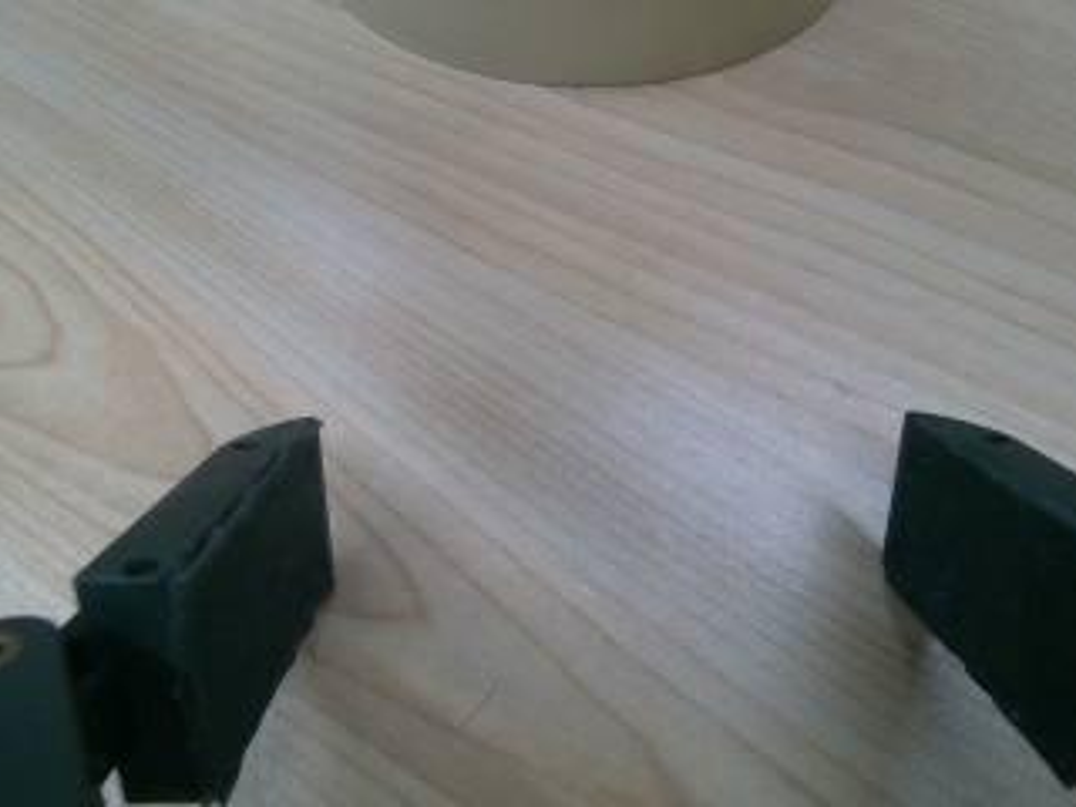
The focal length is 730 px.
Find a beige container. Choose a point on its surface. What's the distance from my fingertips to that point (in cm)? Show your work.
Where the fingertips would meet: at (603, 459), depth: about 11.2 cm
Beige container: at (576, 42), depth: about 14.1 cm
Forward = object depth - fingertip depth = 14.1 - 11.2 = 2.9 cm
Right of the fingertips: about -0.3 cm
Down from the fingertips: about -7.9 cm
Total distance = sqrt(forward^2 + right^2 + down^2) = sqrt(2.9^2 + (-0.3)^2 + (-7.9)^2) = 8.4 cm
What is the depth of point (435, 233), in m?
0.131
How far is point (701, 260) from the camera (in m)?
0.128
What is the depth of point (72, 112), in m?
0.146
